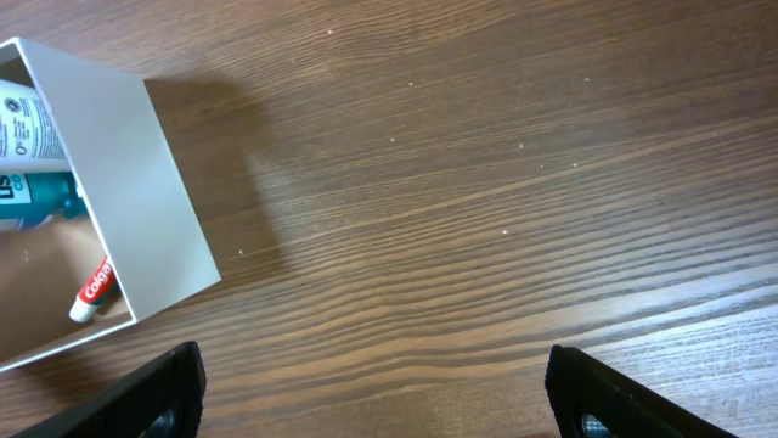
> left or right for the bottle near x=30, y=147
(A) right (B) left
B
